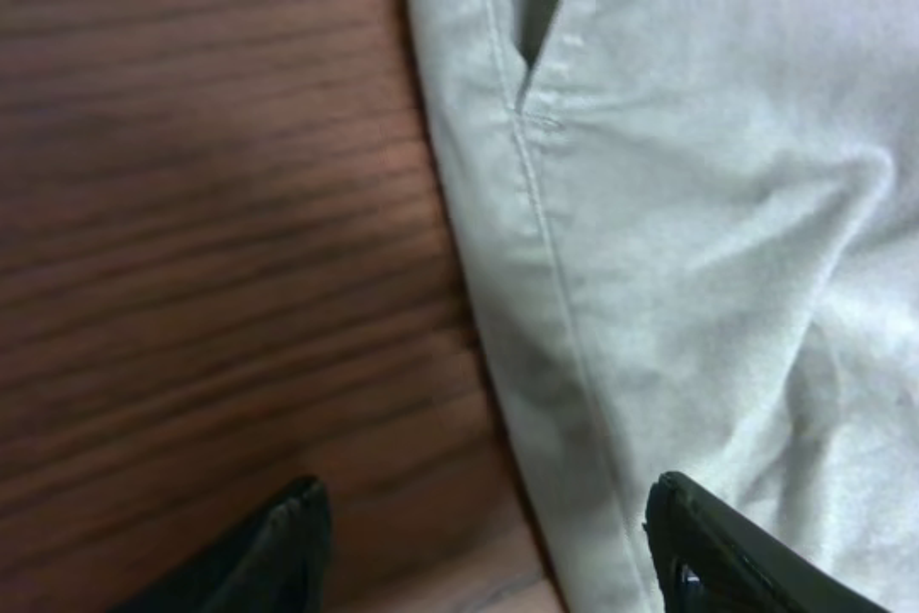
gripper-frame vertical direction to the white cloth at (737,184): up
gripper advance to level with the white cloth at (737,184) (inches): 2.9
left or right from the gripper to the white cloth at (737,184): right
